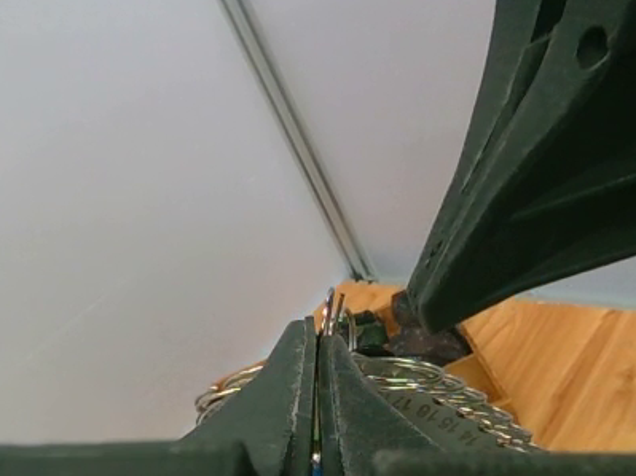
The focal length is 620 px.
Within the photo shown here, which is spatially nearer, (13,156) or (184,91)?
(13,156)

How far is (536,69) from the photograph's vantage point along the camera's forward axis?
0.156m

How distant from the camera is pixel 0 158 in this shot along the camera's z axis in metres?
0.704

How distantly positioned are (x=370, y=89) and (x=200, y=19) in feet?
0.846

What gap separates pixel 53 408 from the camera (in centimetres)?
74.4

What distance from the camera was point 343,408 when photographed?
0.092 meters

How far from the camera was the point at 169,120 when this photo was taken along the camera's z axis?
848mm

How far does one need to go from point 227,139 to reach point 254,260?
0.604 feet

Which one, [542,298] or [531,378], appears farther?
[542,298]

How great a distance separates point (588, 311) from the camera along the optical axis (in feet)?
2.439

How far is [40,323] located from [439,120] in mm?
555

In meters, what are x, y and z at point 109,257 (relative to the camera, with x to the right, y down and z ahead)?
(-0.266, 0.025, 0.793)

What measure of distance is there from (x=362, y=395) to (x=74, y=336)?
0.739 m

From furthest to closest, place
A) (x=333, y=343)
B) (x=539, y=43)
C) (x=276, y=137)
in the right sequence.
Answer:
1. (x=276, y=137)
2. (x=539, y=43)
3. (x=333, y=343)

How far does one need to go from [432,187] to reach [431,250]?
2.401ft

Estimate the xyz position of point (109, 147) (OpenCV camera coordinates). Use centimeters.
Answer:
(-26.4, -11.4, 79.1)

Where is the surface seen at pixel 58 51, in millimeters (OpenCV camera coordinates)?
(-309, -221, 746)

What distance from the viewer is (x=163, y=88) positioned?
841 millimetres

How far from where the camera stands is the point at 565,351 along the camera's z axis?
0.706 m

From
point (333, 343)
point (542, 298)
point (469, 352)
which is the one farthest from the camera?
point (542, 298)

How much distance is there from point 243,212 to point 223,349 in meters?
0.205

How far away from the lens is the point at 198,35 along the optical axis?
875 millimetres

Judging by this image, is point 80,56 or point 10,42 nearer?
point 10,42
